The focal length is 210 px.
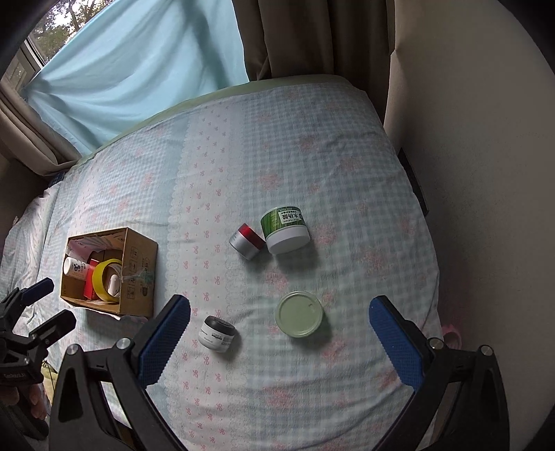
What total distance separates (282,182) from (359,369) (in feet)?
1.206

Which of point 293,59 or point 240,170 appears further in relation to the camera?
point 293,59

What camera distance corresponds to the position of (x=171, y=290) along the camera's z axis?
38.5cm

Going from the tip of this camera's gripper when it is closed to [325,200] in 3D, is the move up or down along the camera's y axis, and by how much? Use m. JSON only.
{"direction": "up", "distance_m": 0.105}

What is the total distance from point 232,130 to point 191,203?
223 millimetres

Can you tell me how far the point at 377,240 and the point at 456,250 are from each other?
26.5 cm

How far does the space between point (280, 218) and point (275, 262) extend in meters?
0.085

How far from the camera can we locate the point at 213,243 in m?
0.399

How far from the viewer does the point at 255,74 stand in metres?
0.601

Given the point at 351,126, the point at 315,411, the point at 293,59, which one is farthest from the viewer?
the point at 293,59

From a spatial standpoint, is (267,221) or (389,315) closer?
(389,315)

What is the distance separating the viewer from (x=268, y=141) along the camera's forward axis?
456mm

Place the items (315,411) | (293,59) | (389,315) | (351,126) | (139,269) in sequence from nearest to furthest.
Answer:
(389,315)
(315,411)
(139,269)
(351,126)
(293,59)

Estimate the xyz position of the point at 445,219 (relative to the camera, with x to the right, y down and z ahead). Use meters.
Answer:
(0.428, -0.049, 0.419)

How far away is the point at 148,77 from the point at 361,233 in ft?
3.472

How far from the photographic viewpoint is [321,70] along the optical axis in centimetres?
55.6

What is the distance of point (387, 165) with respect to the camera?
0.394 metres

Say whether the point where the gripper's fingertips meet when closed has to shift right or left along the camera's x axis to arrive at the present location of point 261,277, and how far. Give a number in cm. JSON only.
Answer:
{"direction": "left", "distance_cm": 3.0}

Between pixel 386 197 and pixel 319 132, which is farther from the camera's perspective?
pixel 319 132

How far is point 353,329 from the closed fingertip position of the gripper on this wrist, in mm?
232

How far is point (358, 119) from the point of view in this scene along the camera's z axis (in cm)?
44.3

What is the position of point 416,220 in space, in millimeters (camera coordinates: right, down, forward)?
(262, -33, 339)

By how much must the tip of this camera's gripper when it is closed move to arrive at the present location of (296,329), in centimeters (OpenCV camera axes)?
(2.6, 9.4, 15.4)

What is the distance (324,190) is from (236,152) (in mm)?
229

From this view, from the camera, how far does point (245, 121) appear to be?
49.5 cm

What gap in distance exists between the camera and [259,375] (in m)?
0.298

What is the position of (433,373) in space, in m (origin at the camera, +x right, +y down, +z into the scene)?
(0.055, 0.048, 0.048)
